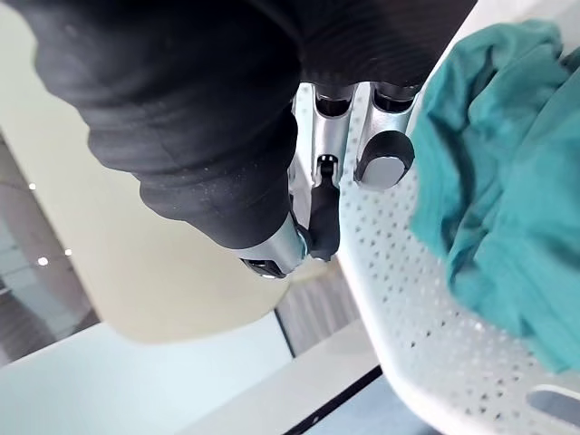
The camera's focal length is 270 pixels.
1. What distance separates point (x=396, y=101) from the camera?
about 100 mm
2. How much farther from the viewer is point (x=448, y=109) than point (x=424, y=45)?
about 119 mm
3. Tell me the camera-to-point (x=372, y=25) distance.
about 62 mm
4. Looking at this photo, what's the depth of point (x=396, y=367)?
about 207 mm
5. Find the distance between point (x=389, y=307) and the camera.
about 222 mm
